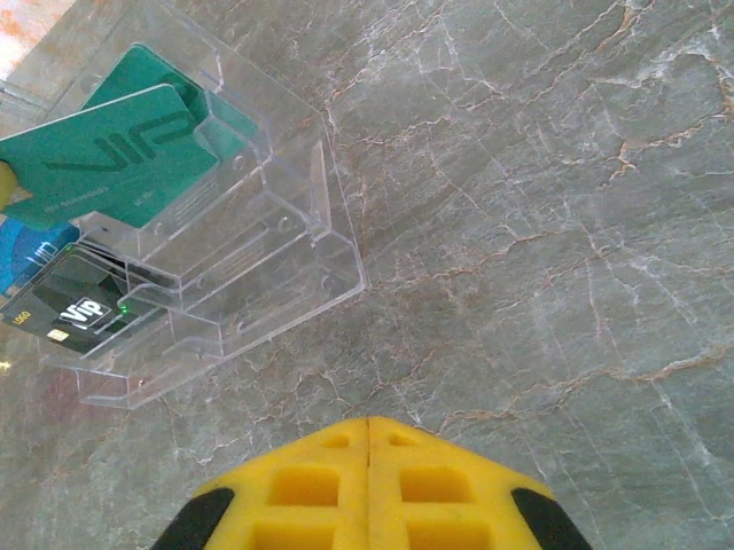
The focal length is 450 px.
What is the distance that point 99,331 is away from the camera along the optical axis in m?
0.25

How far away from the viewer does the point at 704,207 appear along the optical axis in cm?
13.3

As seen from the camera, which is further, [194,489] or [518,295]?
[194,489]

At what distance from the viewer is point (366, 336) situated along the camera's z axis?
7.64 inches

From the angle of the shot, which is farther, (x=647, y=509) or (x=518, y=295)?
(x=518, y=295)

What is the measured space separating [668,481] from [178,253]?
0.23m

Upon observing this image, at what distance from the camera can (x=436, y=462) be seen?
71 mm

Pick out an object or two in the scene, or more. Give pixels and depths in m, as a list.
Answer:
- black card (69,315): 0.243 m
- blue card (22,258): 0.224 m
- held teal credit card (102,154): 0.168 m

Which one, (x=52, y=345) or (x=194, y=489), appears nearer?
(x=194, y=489)

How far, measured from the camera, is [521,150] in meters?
0.17

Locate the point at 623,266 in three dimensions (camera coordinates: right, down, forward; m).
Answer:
(0.080, -0.002, 0.142)

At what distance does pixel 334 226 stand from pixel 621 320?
0.422 feet

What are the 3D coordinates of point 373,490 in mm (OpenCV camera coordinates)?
(0, 31, 63)

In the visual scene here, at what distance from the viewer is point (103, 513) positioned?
11.19 inches

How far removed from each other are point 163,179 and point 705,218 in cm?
19.6

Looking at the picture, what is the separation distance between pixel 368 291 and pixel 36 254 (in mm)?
170

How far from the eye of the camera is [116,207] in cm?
19.3

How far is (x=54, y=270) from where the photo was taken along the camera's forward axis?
0.22 meters
